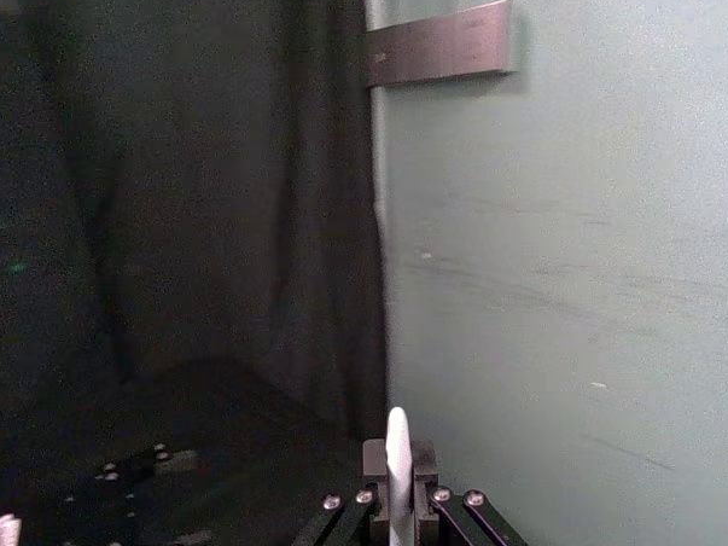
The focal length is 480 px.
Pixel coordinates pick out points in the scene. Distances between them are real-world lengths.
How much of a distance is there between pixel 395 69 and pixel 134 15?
1.293ft

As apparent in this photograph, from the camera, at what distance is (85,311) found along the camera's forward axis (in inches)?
28.99

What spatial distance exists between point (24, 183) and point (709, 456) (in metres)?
0.980

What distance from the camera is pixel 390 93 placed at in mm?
844

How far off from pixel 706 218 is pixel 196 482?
688mm

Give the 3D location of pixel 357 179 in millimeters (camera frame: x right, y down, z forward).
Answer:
(-11, -171, 870)

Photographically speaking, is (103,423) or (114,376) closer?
(103,423)

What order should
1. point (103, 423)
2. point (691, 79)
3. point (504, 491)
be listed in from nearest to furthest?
point (691, 79) → point (103, 423) → point (504, 491)

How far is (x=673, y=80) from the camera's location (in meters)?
0.550

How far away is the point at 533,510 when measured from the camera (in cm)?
82.4

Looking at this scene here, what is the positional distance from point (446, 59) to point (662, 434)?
614 millimetres

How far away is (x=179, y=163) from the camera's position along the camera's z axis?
2.500 feet

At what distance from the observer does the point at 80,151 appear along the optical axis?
67.9cm

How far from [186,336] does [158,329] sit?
0.168 feet

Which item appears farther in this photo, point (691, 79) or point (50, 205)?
point (50, 205)

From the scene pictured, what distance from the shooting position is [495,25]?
2.115 ft

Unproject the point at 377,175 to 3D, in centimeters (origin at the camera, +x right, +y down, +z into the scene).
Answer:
(2.5, -18.1, 88.7)

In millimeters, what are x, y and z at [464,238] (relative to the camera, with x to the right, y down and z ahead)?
(169, -58, 804)

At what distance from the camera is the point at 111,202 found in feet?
2.374

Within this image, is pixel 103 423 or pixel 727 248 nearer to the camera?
pixel 727 248

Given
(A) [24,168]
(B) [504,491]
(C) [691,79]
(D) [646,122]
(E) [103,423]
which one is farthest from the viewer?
(B) [504,491]

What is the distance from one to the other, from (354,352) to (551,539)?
47.8cm

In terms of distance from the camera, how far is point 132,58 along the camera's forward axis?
0.687 metres
